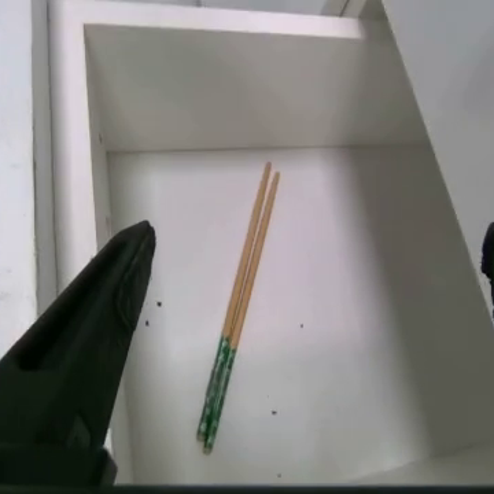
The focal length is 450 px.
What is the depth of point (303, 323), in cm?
35.8
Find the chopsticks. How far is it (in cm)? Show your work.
Location: (242, 295)
Endpoints: (203, 445), (272, 167)
Span in the image = sqrt((272 - 203)^2 + (445 - 167)^2) = 286 px
True span ≈ 23.3 cm
Distance = focal length * true span / span in the image = 450 * 23.3 / 286 = 36.7 cm
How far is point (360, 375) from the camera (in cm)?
35.3
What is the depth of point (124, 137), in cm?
35.2
